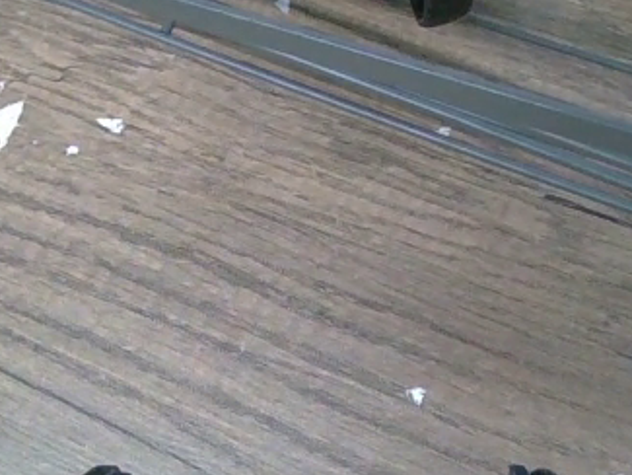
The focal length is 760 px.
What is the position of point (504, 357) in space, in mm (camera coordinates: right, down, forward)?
(58, 37, 234)

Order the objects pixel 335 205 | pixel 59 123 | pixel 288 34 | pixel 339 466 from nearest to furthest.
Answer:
pixel 288 34, pixel 339 466, pixel 335 205, pixel 59 123

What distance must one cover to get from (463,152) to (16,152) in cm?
15.9

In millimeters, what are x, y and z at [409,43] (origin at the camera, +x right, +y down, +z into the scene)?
(32, -67, 264)

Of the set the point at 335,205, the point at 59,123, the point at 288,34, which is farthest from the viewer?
the point at 59,123

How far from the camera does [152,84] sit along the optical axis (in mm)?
273

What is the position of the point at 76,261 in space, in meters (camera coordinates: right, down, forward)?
(-0.082, 0.008, 0.260)

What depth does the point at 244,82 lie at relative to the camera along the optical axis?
0.269m

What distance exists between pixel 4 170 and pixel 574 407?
8.23 inches

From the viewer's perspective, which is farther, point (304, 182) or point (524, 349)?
point (304, 182)

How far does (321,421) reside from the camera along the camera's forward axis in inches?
9.31

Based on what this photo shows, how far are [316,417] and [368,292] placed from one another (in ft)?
0.140

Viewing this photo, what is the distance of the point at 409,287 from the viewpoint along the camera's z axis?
0.799ft

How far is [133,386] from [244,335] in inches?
1.57

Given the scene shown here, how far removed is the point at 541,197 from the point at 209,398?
125mm

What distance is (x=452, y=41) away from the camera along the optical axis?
0.861 ft

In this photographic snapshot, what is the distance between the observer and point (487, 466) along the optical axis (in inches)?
8.95

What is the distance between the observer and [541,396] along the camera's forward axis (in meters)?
0.230

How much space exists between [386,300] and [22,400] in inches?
4.91

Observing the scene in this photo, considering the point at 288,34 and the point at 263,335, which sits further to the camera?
the point at 263,335

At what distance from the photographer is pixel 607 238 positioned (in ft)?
0.786

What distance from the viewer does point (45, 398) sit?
0.818 feet

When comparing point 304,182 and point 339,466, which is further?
point 304,182
